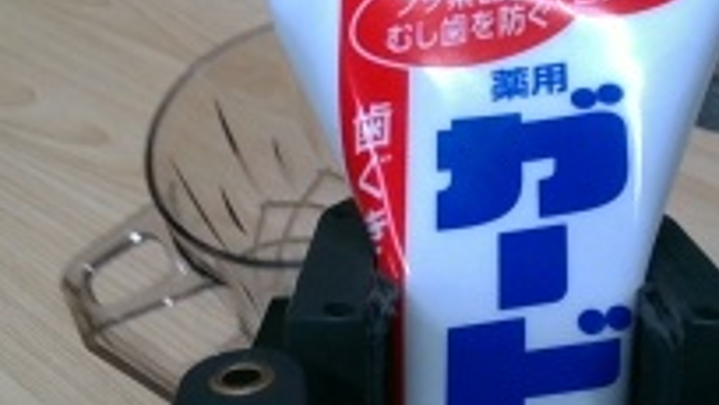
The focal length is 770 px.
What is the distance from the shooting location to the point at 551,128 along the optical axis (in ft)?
0.261

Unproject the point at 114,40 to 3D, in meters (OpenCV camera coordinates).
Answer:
(-0.113, -0.075, 0.371)

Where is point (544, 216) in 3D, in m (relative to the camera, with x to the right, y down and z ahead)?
(0.020, 0.002, 0.081)

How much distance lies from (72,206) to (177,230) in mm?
158

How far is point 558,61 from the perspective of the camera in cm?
7.8

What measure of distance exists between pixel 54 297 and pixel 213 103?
0.126 meters

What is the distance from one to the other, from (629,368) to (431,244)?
2.6 centimetres

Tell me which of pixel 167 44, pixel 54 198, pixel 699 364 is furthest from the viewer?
pixel 167 44

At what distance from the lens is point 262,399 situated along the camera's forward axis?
0.069 meters

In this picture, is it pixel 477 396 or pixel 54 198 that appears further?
pixel 54 198

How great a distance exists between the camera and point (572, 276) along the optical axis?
8.2 cm

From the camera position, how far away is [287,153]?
249 mm

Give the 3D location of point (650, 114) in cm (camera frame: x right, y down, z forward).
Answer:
(3.1, -0.9, 7.9)

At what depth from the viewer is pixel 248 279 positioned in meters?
0.173

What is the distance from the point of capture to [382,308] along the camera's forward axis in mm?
81

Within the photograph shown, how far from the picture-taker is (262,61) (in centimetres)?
21.5

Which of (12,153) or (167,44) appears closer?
(12,153)

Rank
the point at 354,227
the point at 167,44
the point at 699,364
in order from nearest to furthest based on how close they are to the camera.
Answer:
the point at 699,364 < the point at 354,227 < the point at 167,44

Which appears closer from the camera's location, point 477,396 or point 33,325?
point 477,396

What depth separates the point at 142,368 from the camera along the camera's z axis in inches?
10.50

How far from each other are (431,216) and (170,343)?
0.681 ft
